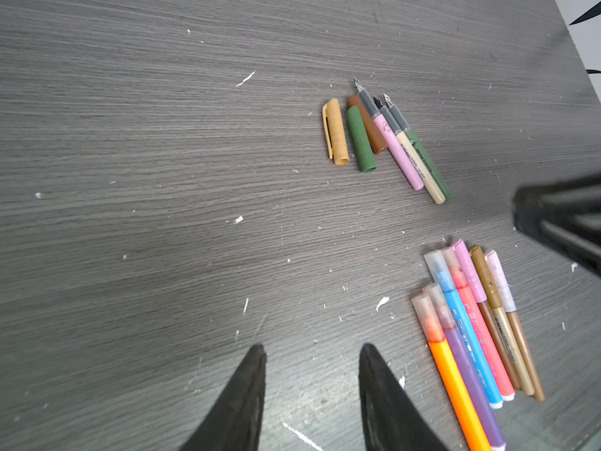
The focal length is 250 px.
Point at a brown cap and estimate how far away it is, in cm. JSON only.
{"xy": [375, 137], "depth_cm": 24.6}
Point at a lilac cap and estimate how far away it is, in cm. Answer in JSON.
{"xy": [458, 245], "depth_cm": 24.8}
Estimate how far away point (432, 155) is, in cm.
28.3
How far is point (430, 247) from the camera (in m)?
0.25
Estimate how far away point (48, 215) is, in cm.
15.1
